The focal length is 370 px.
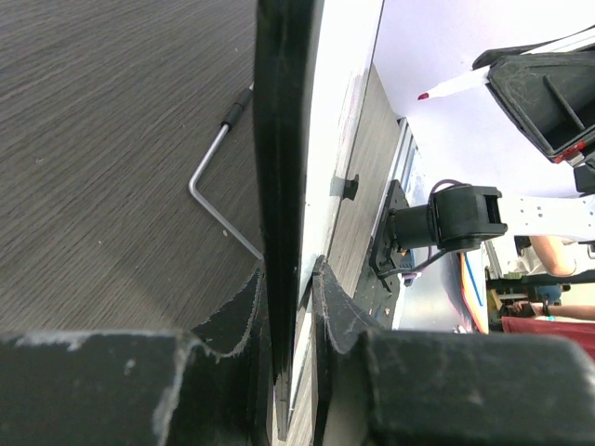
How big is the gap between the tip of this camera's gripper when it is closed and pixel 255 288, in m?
0.041

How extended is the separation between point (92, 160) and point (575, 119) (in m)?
0.297

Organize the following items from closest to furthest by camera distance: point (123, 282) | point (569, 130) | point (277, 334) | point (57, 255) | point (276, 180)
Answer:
point (276, 180)
point (277, 334)
point (57, 255)
point (123, 282)
point (569, 130)

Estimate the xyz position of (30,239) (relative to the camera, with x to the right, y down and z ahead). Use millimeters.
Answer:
(-128, 7, 172)

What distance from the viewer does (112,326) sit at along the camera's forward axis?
0.197m

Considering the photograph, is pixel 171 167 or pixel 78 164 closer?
pixel 78 164

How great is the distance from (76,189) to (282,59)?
0.598ft

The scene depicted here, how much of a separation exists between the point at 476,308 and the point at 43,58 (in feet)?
3.168

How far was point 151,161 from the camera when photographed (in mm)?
234

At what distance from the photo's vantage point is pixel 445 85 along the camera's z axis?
0.232 metres

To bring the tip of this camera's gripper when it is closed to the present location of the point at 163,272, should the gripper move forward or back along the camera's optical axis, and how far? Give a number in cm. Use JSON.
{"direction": "forward", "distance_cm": 7.9}

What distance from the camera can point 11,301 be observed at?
6.38 inches

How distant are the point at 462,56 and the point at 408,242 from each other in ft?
1.206

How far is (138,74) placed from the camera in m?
0.237

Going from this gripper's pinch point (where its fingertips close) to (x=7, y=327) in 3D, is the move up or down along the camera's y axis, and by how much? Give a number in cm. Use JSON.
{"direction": "down", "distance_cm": 2.7}

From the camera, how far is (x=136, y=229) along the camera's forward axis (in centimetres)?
21.8

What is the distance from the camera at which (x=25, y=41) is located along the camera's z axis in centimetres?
18.4

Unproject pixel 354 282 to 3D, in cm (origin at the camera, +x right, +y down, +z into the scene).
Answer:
(6.8, 7.0, 44.2)

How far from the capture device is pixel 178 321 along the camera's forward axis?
23.1 centimetres

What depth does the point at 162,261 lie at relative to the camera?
229 millimetres

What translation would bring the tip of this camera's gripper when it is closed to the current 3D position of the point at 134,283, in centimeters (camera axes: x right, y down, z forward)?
(-9.2, 1.6, 6.2)

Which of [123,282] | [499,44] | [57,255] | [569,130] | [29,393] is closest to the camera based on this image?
[29,393]

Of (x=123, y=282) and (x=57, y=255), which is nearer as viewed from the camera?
(x=57, y=255)

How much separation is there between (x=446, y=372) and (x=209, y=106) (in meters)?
0.288

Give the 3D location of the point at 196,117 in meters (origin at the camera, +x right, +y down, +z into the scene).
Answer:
(-0.077, -0.081, 0.274)

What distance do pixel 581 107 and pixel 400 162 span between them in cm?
43.4

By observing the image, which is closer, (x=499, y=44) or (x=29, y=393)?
(x=29, y=393)
